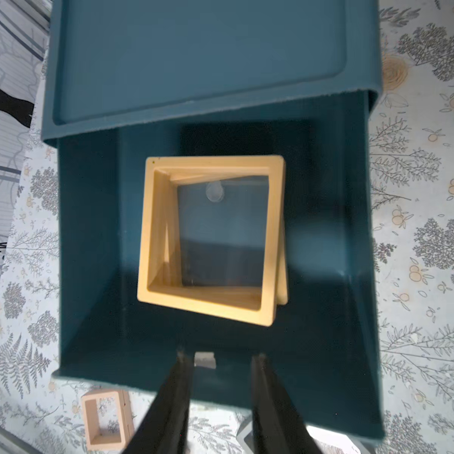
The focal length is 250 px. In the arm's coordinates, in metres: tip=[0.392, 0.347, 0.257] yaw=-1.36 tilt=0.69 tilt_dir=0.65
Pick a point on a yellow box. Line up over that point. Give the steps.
Yellow box: at (247, 305)
Spot straight below the gripper: (284, 299)
Offset right in the picture ≈ -0.003 m
Offset up in the picture ≈ 0.016 m (measured parallel to the ground, though from here the point appears below the landing spot)
Picture right, in the arm's axes = (cos(yaw), sin(yaw)) = (cos(-1.36), sin(-1.36)) = (0.209, -0.978)
Picture up, in the arm's axes = (-sin(yaw), cos(yaw)) = (0.978, 0.209)
Move = offset right × picture right + offset up × picture up = -0.003 × (0.209, -0.978) + 0.016 × (0.978, 0.209) = (0.015, 0.006) m
Goal = tip + move = (0.392, 0.347) + (0.015, 0.006) = (0.407, 0.353) m
Length of the move = √(0.015² + 0.006²) = 0.016 m
Lined up already (within 0.02 m)? 0.016 < 0.02, so yes
